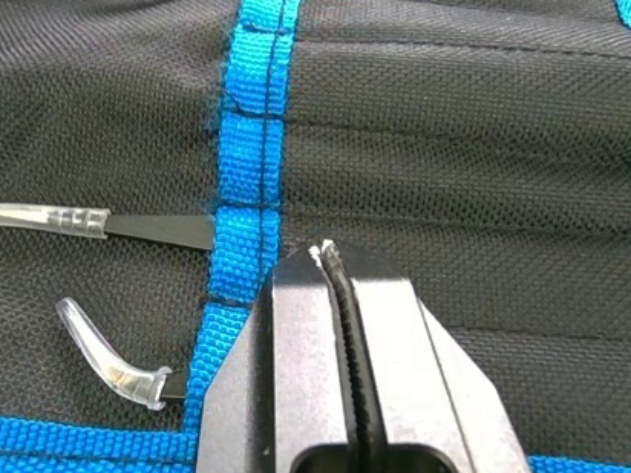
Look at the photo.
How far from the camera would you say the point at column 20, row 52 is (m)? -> roughly 0.111 m
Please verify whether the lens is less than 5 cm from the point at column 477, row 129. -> no
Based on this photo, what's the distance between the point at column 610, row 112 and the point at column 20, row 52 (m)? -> roughly 0.109 m
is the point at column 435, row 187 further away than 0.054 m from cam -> yes
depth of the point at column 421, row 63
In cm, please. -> roughly 10.8 cm
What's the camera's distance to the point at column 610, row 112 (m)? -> roughly 0.108 m
